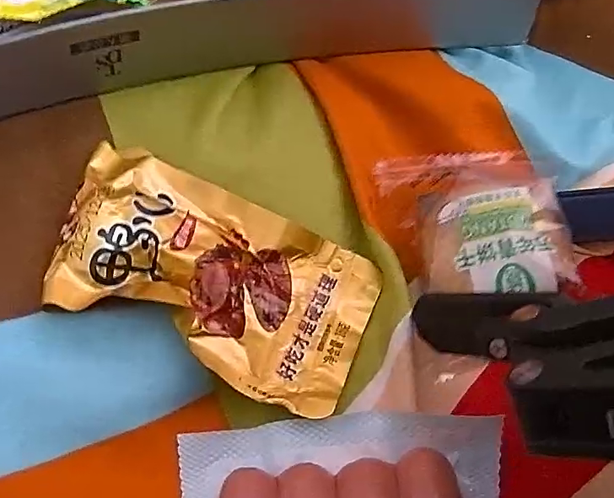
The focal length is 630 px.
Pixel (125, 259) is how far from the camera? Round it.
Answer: Around 18 cm.
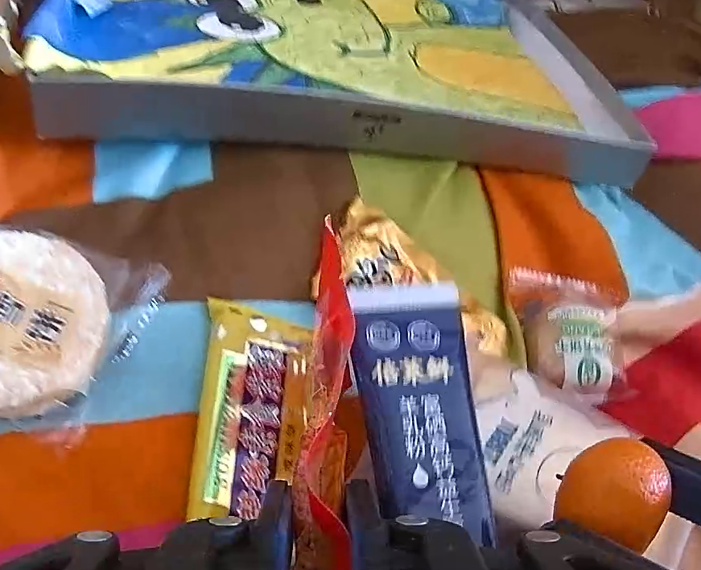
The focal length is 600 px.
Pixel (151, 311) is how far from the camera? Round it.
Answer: Around 22 cm.
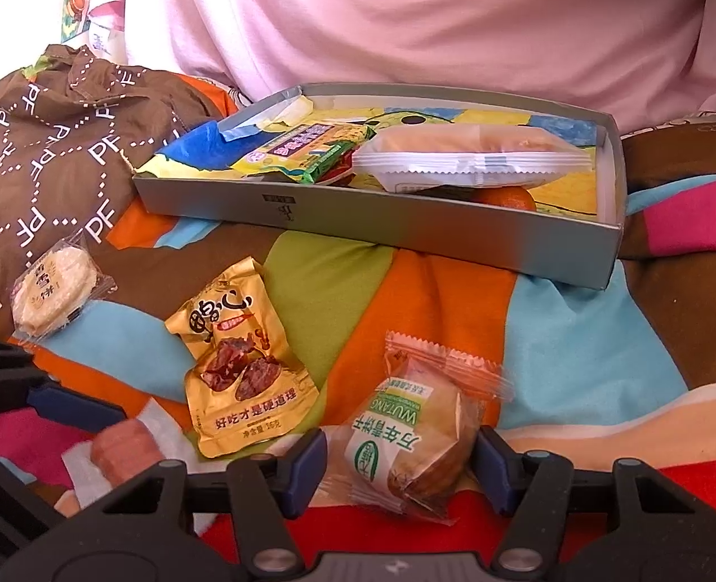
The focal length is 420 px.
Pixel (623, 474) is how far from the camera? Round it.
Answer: Around 7 cm.
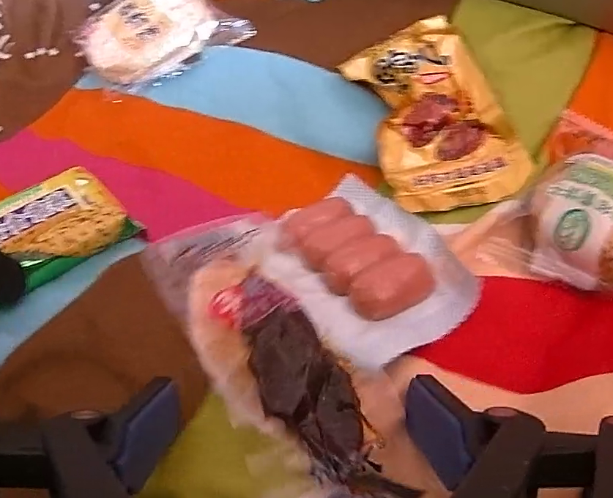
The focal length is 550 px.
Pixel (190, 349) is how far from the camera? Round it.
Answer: Around 17 cm.
